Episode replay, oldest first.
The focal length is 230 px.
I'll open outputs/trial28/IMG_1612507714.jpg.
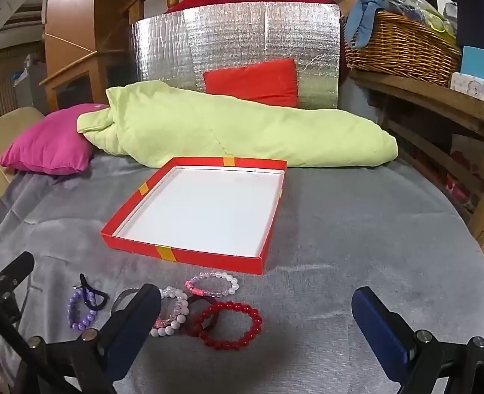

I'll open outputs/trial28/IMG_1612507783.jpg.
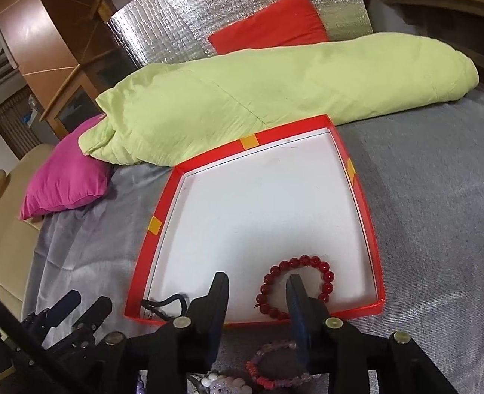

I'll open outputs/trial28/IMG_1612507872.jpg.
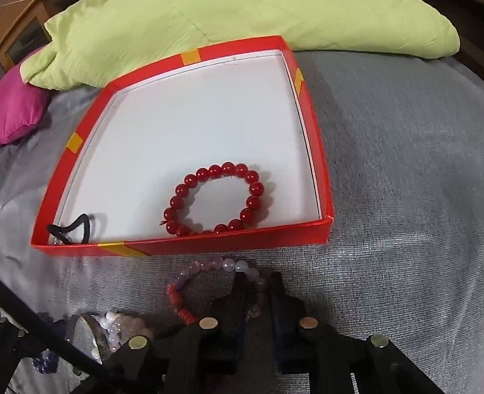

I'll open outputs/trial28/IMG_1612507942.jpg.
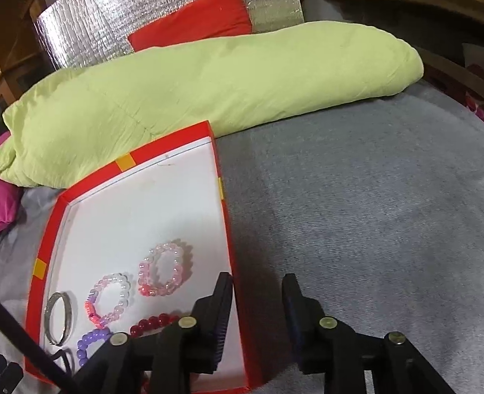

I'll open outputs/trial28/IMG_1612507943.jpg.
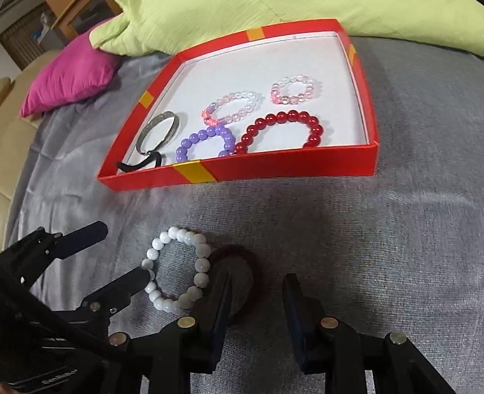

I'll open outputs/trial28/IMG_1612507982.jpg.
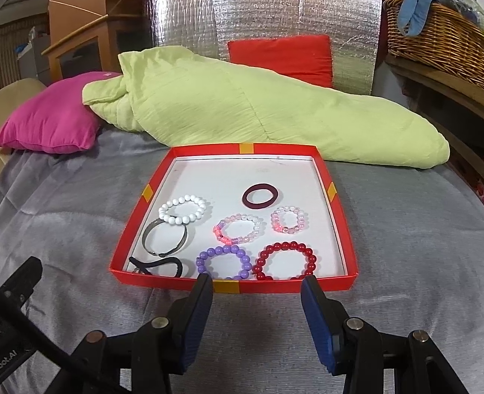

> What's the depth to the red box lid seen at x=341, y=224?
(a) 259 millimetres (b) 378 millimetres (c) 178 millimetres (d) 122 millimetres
a
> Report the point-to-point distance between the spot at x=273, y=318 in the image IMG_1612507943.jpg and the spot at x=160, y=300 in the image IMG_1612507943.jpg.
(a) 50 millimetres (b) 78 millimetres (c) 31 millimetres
b
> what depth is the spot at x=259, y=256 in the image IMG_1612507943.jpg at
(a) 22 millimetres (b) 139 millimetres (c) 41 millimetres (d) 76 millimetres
b
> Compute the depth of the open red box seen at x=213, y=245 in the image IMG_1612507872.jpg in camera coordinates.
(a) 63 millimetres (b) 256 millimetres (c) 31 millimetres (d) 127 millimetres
d
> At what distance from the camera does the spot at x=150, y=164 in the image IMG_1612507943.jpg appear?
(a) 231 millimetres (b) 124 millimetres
a
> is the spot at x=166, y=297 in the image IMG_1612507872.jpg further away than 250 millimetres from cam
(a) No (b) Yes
a
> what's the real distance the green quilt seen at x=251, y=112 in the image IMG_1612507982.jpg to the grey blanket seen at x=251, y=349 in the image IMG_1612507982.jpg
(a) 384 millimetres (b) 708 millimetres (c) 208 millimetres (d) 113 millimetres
a
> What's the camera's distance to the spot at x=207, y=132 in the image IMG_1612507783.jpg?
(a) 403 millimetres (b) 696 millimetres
a
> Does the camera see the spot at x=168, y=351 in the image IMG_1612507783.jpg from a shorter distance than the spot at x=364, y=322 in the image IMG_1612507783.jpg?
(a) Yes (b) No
a
